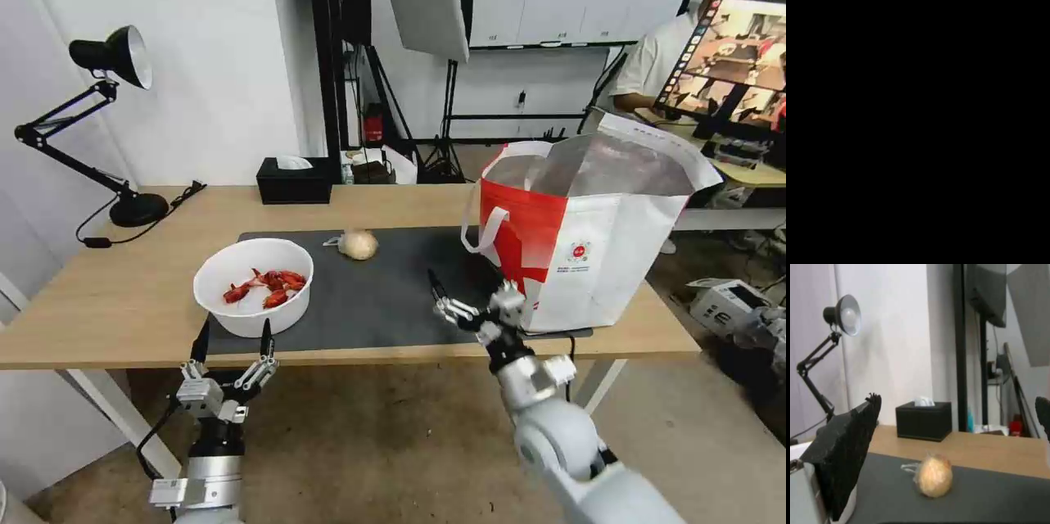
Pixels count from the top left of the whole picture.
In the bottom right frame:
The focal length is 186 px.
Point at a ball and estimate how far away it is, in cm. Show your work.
Position in the image: (933, 475)
Edges: (915, 473), (952, 479)
Apparent size = sqrt((952 - 915)**2 + (479 - 473)**2) = 37 px
Actual size ~ 8.5 cm
Depth = focal length * actual size / apparent size = 186 * 8.5 / 37 = 42.7 cm
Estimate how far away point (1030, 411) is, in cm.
263.1
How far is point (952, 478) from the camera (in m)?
0.46
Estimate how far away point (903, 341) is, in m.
0.86
